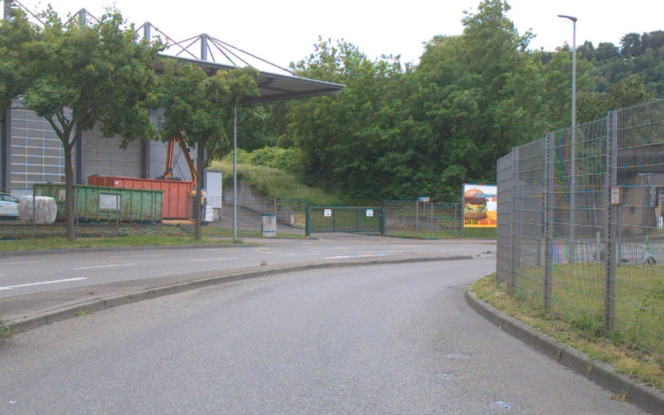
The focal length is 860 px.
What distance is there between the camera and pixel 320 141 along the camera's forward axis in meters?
70.0

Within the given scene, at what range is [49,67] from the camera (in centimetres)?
3127

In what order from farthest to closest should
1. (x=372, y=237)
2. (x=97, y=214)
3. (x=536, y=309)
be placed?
(x=372, y=237) → (x=97, y=214) → (x=536, y=309)

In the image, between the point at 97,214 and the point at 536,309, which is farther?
the point at 97,214

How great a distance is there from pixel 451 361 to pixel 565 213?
130 inches

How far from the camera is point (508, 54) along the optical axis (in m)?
62.3

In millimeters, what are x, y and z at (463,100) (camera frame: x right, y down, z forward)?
(9269, -7108, 60331)

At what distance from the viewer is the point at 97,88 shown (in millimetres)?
33735

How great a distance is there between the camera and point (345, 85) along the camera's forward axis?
66673mm

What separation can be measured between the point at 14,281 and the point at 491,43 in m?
50.4

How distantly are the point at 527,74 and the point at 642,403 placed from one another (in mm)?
54594

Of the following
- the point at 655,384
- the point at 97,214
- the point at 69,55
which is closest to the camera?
the point at 655,384

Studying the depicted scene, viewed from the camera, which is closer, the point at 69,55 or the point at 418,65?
the point at 69,55

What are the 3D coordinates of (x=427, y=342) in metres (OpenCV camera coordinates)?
(1.22, 1.63, 10.91)

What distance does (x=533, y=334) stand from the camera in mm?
10892

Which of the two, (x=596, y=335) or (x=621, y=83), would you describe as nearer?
(x=596, y=335)

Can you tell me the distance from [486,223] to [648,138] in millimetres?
46636

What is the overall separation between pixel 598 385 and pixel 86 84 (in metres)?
26.0

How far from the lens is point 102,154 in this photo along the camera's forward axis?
179ft

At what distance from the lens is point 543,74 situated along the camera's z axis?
62.1 m

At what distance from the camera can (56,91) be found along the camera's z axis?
29.4 metres

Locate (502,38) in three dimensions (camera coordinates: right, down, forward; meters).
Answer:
(12.83, -12.16, 64.94)

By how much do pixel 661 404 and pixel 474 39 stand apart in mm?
60958
